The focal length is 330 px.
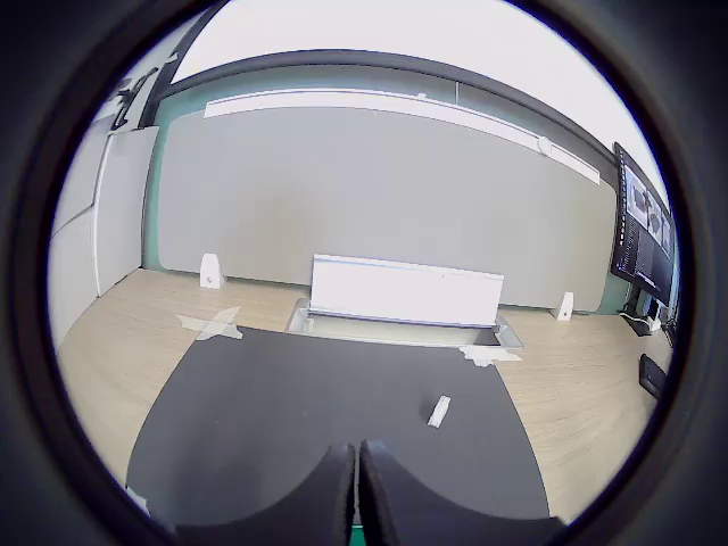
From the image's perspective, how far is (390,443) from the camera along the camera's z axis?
0.254 meters

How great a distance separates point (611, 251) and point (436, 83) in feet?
1.743

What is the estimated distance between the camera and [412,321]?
518 mm

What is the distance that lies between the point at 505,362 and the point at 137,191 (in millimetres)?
748

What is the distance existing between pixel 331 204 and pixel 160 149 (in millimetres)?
427

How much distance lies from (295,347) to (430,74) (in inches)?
18.52

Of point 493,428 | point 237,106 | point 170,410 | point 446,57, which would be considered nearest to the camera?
point 170,410

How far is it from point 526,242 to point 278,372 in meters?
0.438

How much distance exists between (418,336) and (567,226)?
35.4 cm

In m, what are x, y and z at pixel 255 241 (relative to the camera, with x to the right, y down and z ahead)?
(-0.179, -0.064, 0.488)

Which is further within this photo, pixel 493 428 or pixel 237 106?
pixel 237 106

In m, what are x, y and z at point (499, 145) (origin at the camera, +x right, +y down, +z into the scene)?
(0.214, -0.221, 0.427)

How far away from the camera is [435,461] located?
0.231 m

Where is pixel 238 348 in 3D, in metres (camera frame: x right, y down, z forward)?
(-0.156, 0.081, 0.356)

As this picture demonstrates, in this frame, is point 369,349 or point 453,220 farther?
point 453,220

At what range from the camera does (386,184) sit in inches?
18.02

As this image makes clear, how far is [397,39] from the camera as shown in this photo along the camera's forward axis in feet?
1.072

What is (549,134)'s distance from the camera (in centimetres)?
44.0

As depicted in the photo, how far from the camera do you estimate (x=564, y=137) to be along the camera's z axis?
1.429ft

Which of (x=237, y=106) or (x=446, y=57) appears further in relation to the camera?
(x=237, y=106)

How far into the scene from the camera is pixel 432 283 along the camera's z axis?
1.648 feet

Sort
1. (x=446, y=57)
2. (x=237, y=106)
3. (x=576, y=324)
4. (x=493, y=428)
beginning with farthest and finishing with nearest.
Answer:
(x=576, y=324)
(x=237, y=106)
(x=446, y=57)
(x=493, y=428)

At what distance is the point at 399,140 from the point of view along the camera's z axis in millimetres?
431
